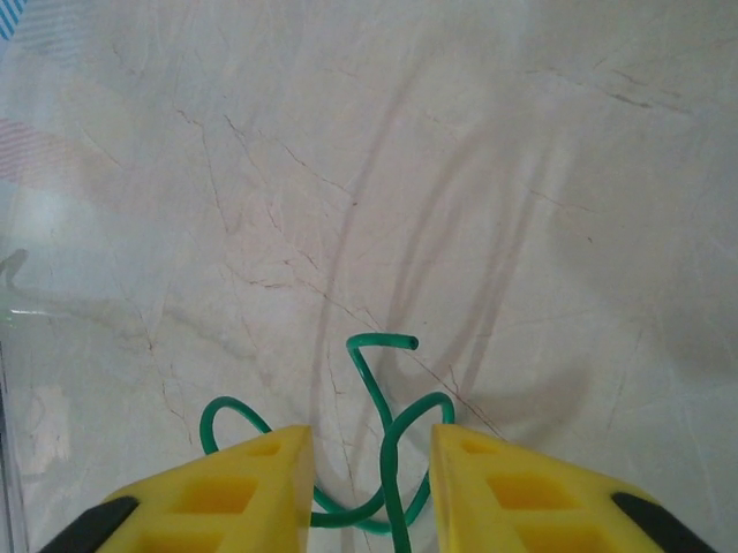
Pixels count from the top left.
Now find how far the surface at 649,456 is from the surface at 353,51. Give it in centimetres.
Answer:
About 14.5 cm
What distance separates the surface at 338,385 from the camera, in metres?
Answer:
About 0.137 m
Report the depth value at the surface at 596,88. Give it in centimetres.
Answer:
About 10.6 cm
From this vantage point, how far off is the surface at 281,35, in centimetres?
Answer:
About 18.0 cm
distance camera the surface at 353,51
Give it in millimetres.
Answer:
About 155 mm
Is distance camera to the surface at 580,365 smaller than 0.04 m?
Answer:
No
